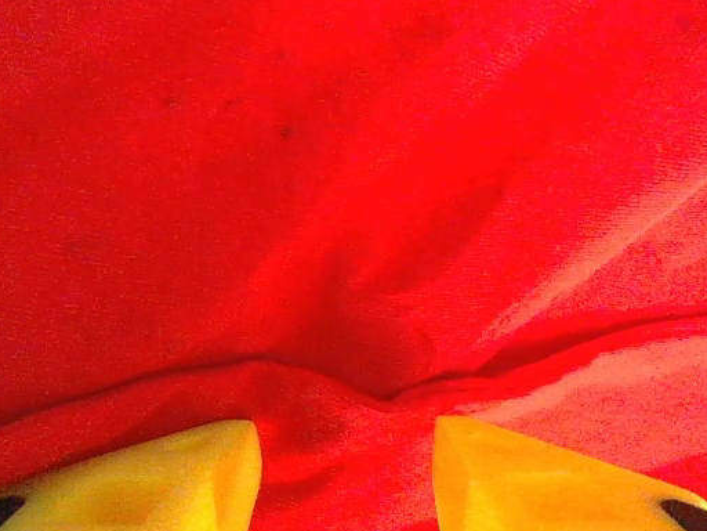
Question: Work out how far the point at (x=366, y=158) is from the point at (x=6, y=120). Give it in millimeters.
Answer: Straight line: 44 mm.

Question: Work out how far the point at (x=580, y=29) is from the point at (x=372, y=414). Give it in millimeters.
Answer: Straight line: 66 mm.

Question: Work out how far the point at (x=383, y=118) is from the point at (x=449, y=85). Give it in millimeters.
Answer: Straight line: 10 mm.

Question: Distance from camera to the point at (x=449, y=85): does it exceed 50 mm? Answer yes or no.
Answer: yes

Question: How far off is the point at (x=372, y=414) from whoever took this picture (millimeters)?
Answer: 88 mm or so.

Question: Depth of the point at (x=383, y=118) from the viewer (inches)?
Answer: Depth: 3 in.

